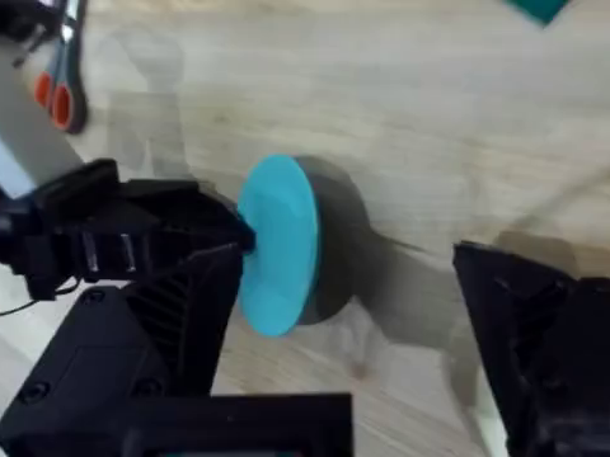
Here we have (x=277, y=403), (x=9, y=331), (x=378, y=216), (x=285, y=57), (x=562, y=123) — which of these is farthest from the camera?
(x=9, y=331)

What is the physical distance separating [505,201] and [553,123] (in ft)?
0.15

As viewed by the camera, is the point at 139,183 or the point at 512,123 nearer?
the point at 512,123

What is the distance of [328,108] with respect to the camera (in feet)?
1.00

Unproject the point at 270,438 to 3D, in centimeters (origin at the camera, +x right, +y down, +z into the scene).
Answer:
(-0.7, 4.3, 9.6)

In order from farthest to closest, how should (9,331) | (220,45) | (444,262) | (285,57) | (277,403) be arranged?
(9,331), (220,45), (285,57), (444,262), (277,403)

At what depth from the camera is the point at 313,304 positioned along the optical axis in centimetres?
31.0

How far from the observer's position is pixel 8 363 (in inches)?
21.97

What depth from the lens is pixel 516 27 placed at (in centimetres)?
23.6

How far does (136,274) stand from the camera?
0.29 meters

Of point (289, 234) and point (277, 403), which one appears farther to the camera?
point (289, 234)

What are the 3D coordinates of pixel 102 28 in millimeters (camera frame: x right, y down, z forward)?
(-191, -190, 455)

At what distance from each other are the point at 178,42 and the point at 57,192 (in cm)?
17.5

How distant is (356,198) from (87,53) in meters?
0.34

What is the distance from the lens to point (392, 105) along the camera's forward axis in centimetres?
27.7

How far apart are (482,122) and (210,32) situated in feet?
0.76

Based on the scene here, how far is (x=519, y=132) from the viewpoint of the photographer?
233 millimetres

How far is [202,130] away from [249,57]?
68 mm

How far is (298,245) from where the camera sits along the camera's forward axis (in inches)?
11.15

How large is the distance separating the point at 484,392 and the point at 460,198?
10.6cm

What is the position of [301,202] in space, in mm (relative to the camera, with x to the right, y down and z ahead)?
(-2, -16, 282)

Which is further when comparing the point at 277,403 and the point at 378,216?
the point at 378,216

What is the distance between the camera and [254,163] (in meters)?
0.34
